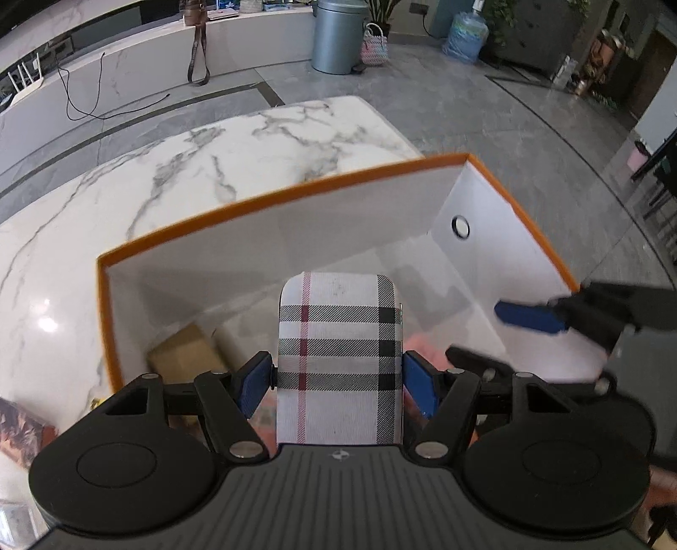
depth of the spot at (466, 382)	92 mm
depth of the spot at (488, 119)	1344 mm
depth of the spot at (428, 338)	278 mm
